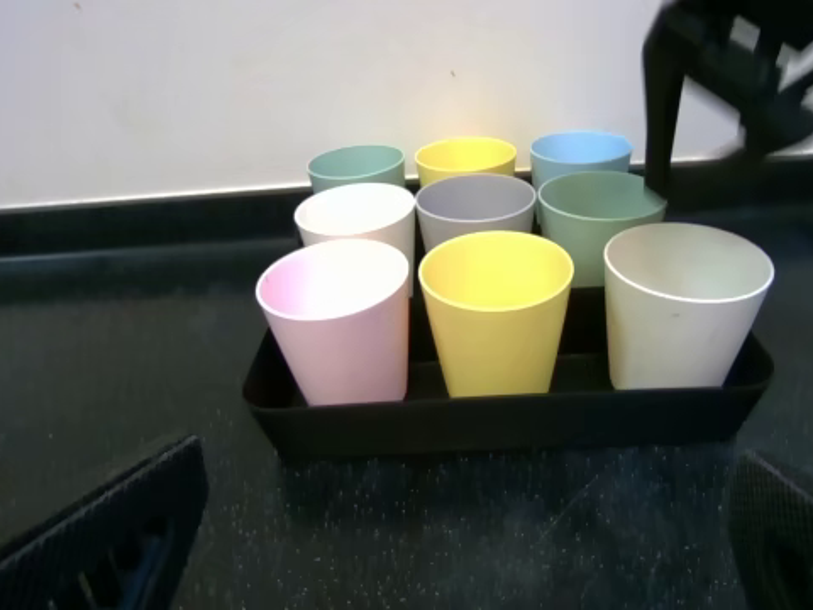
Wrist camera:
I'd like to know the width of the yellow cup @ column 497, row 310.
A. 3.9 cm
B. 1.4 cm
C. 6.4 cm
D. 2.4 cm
C. 6.4 cm
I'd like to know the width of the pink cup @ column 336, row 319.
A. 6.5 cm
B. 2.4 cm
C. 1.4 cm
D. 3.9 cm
A. 6.5 cm
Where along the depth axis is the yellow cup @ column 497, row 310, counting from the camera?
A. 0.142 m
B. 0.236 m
B. 0.236 m
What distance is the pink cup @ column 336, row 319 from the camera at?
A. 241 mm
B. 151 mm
A. 241 mm
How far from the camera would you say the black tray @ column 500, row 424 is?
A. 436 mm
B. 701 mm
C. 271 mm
C. 271 mm
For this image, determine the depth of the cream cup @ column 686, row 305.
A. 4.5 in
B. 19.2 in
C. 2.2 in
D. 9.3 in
D. 9.3 in
